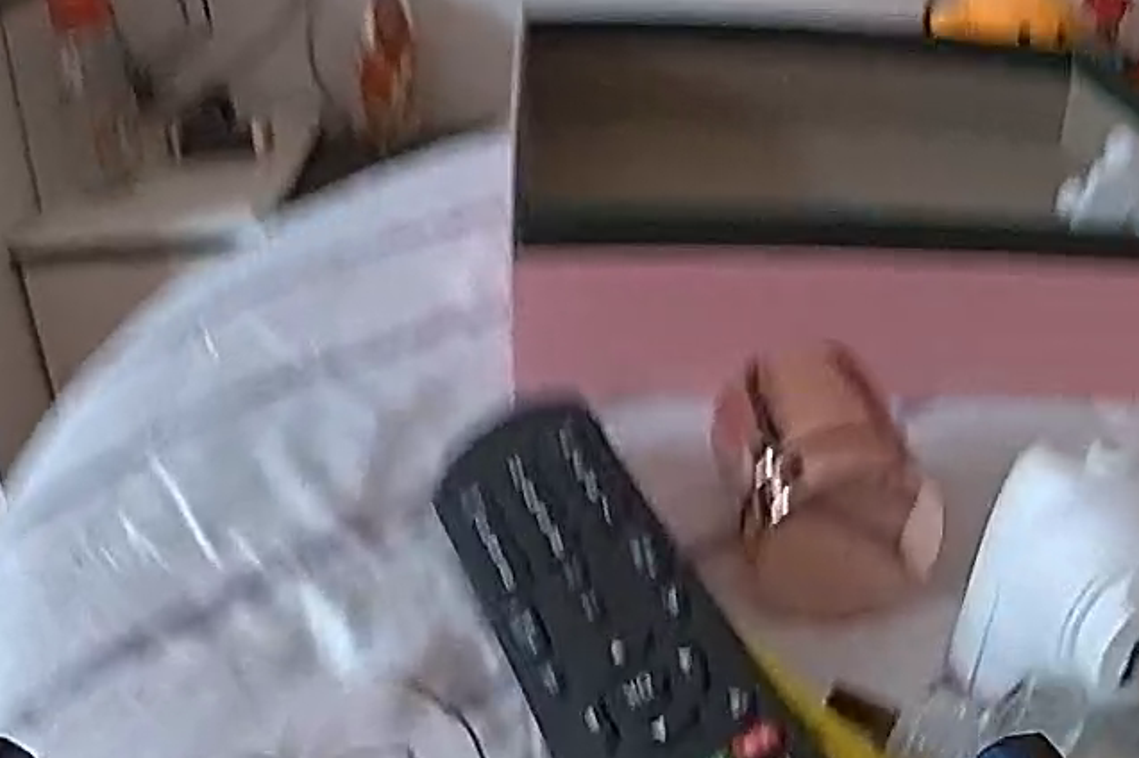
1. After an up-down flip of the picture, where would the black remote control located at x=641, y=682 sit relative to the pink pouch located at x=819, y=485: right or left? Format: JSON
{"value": "left"}
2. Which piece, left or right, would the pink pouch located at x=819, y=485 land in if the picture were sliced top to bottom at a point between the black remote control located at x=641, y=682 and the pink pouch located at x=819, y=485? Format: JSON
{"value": "right"}
